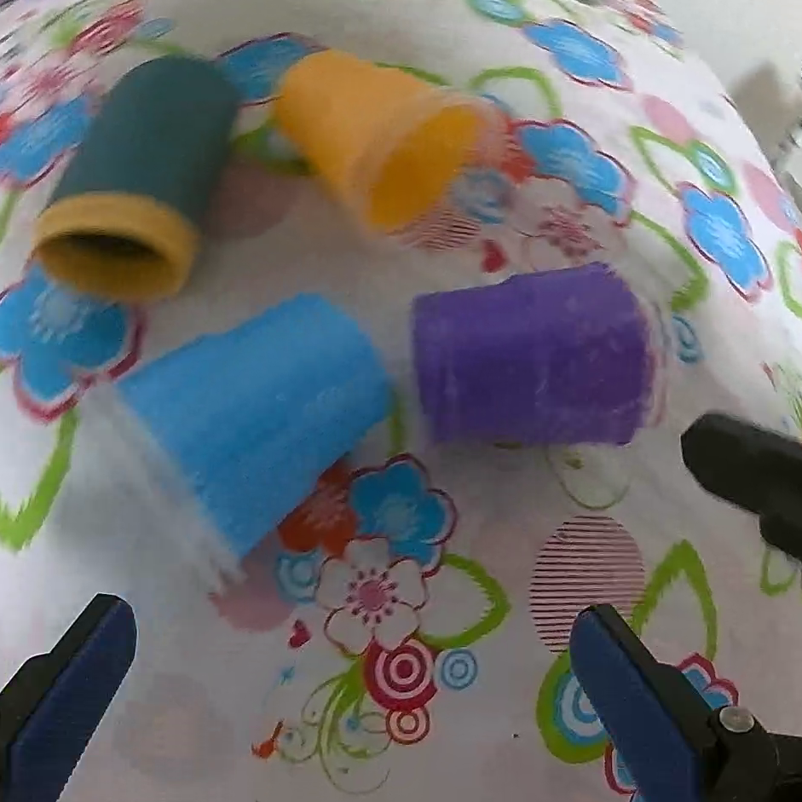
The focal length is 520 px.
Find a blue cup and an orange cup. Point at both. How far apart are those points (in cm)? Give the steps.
Blue cup: pixel (251, 411), depth: about 13.7 cm
Orange cup: pixel (389, 137), depth: about 15.6 cm
Difference in the image plane: about 10.4 cm
Depth difference = 15.6 - 13.7 = 1.9 cm
Total distance = sqrt(difference in the image plane^2 + depth difference^2) = sqrt(10.4^2 + 1.9^2) = 10.6 cm
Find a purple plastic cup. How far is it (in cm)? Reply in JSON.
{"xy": [550, 357], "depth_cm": 15.0}
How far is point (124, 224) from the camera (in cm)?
15.3
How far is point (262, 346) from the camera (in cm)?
14.7
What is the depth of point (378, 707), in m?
0.181
